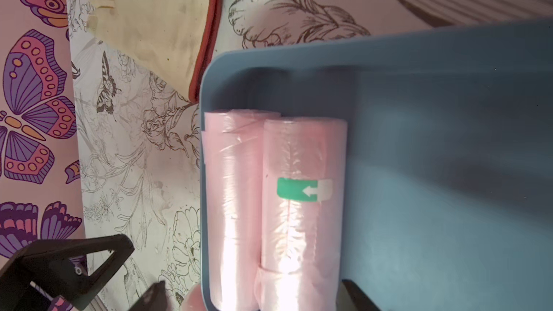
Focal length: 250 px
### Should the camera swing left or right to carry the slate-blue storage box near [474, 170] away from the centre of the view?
Left

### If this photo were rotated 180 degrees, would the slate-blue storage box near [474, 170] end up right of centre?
No

